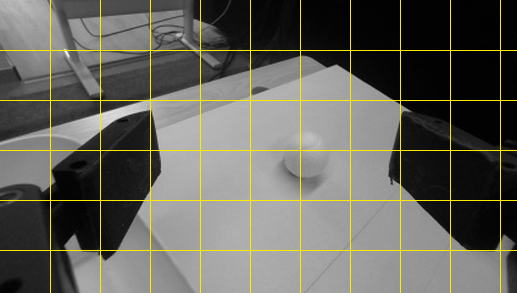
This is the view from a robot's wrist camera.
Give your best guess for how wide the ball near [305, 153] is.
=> The real width of the ball near [305, 153] is roughly 0.06 m.
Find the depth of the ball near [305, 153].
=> The ball near [305, 153] lies at roughly 0.35 m from the camera.
